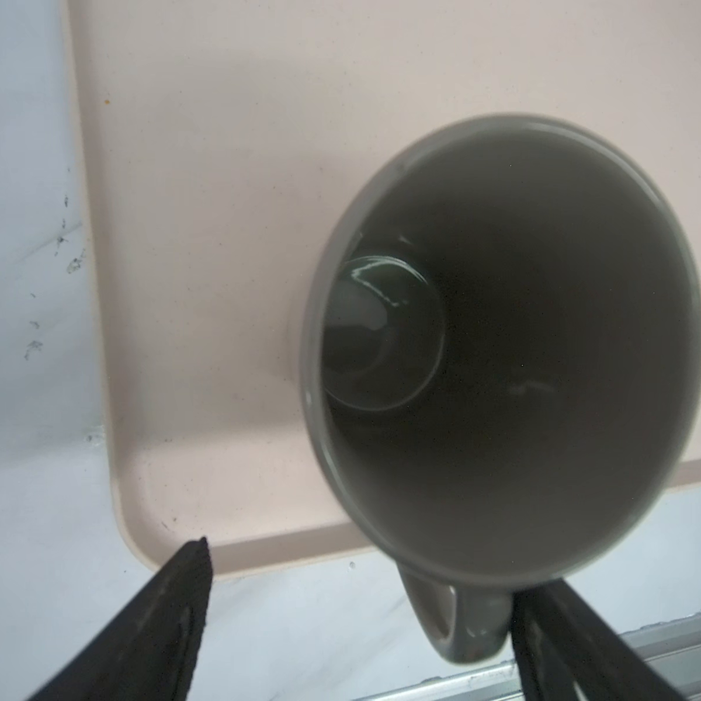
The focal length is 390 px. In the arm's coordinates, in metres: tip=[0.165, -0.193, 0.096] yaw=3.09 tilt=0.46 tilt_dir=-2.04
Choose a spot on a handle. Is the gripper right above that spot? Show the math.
Handle: pixel (480, 634)
Spot straight below the gripper: (313, 451)
Offset right in the image ≈ 0.022 m
Offset up in the image ≈ -0.005 m
Image right, in the arm's axes = (cos(yaw), sin(yaw)) = (cos(3.09), sin(3.09)) = (-0.999, 0.052)
Image up, in the arm's axes = (-sin(yaw), cos(yaw)) = (-0.052, -0.999)
Move = offset right × image right + offset up × image up = 0.022 × (-0.999, 0.052) + (-0.005) × (-0.052, -0.999) = (-0.022, 0.006) m
Goal = tip + move = (0.165, -0.193) + (-0.022, 0.006) = (0.143, -0.187) m
Length of the move = √((-0.022)² + 0.006²) = 0.023 m
Lined up (within 0.02 m)? 0.023 ≥ 0.02, so no
